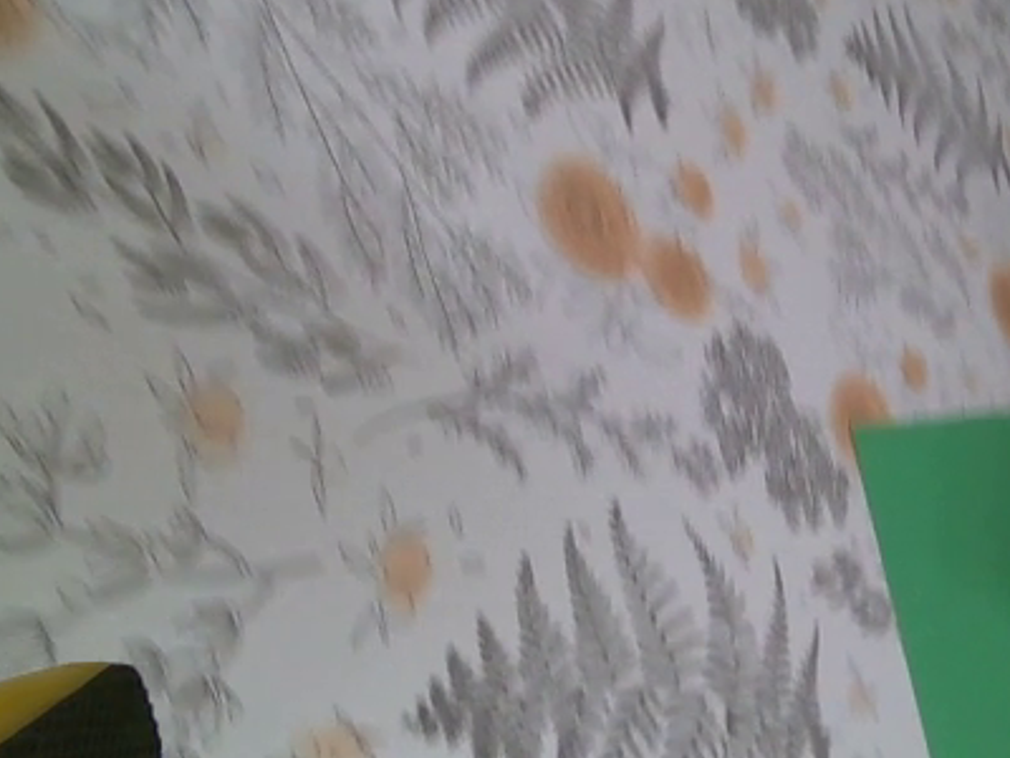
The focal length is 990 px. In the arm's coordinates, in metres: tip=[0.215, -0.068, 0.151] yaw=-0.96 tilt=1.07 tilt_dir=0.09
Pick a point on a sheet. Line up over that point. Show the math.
Sheet: pixel (996, 645)
Spot straight below the gripper: (141, 738)
Offset right in the image ≈ 0.334 m
Offset up in the image ≈ 0.038 m
Image right, in the arm's axes = (cos(yaw), sin(yaw)) = (cos(-0.96), sin(-0.96)) = (0.574, -0.819)
Image up, in the arm's axes = (-sin(yaw), cos(yaw)) = (0.819, 0.574)
Move = offset right × image right + offset up × image up = 0.334 × (0.574, -0.819) + 0.038 × (0.819, 0.574) = (0.223, -0.252) m
Target = tip + move = (0.215, -0.068) + (0.223, -0.252) = (0.438, -0.320) m
Length of the move = √(0.223² + (-0.252)²) = 0.337 m
Lined up before moving (within 0.02 m)? 0.337 ≥ 0.02, so no
